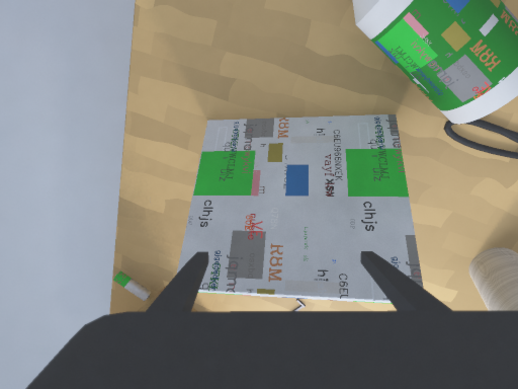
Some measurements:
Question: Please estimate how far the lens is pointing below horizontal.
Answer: roughly 65°

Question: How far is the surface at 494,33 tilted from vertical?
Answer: roughly 71°

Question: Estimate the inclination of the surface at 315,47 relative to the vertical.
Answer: roughly 90°

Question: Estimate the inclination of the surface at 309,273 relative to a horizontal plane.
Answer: roughly 52°

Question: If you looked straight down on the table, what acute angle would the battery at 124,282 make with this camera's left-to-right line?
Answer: roughly 38°

